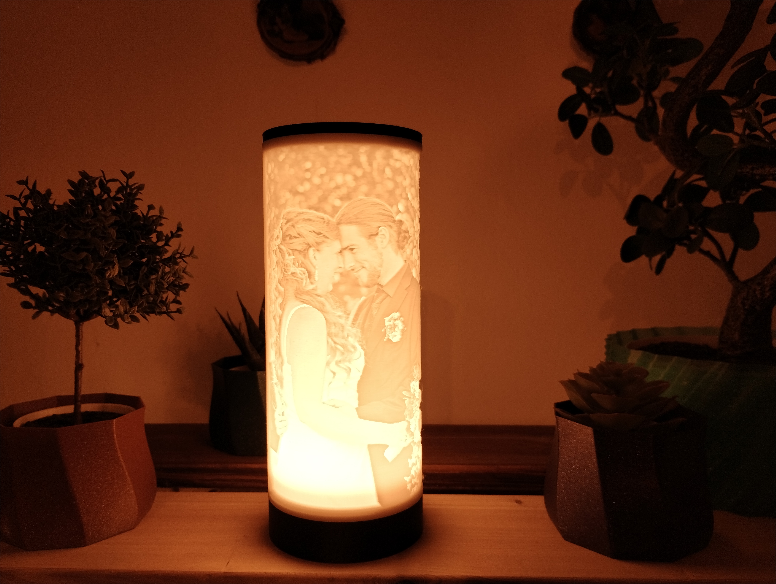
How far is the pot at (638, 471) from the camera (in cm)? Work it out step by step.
Edges: (544, 487), (708, 486)
Real size ≈ 9.3 cm
Size in pixels = sqrt((708 - 544)^2 + (487 - 486)^2) = 164 px
Focal length ≈ 630 px
Distance = focal length * real size / size in pixels = 630 * 9.3 / 164 = 35.7 cm
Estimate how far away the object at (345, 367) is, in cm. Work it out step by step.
Edges: (342, 121), (345, 561)
Real size ≈ 24.5 cm
Size in pixels = sqrt((345 - 342)^2 + (561 - 121)^2) = 440 px
Distance = focal length * real size / size in pixels = 630 * 24.5 / 440 = 35.1 cm
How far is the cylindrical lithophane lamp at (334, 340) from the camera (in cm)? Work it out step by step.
Edges: (342, 121), (345, 561)
Real size ≈ 24.5 cm
Size in pixels = sqrt((345 - 342)^2 + (561 - 121)^2) = 440 px
Distance = focal length * real size / size in pixels = 630 * 24.5 / 440 = 35.1 cm
